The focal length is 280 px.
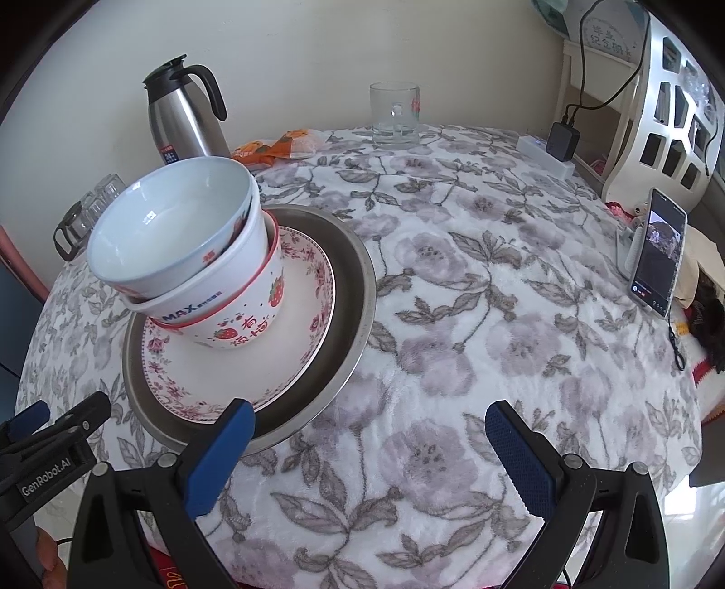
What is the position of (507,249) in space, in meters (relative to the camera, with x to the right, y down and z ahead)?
(0.150, -0.075, 0.266)

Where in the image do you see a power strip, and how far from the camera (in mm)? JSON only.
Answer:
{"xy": [548, 156], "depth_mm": 349}

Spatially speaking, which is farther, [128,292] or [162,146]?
[162,146]

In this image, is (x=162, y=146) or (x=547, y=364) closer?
(x=547, y=364)

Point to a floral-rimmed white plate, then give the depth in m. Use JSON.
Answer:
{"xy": [254, 363], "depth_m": 0.199}

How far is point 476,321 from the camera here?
23.3 cm

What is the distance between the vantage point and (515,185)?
1.100ft

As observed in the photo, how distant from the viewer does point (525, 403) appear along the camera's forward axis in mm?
190

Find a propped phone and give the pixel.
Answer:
(657, 252)

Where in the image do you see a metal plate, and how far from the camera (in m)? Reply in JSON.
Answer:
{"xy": [358, 290], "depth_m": 0.190}

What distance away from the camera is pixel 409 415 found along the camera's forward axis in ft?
0.644

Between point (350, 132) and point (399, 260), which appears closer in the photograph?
point (399, 260)

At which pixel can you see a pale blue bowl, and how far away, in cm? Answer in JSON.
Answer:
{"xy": [172, 227], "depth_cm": 14.3}

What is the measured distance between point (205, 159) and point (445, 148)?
39.6 cm

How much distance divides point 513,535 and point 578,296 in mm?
237

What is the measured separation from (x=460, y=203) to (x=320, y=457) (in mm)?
313

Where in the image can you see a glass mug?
[394, 116]

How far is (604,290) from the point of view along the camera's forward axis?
23.4 cm

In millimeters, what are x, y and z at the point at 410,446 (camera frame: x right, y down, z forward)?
(31, 91, 184)

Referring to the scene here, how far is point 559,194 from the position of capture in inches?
12.97

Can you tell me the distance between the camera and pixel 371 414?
200 millimetres

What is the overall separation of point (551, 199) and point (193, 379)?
19.31 inches

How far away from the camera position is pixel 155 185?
13.8cm
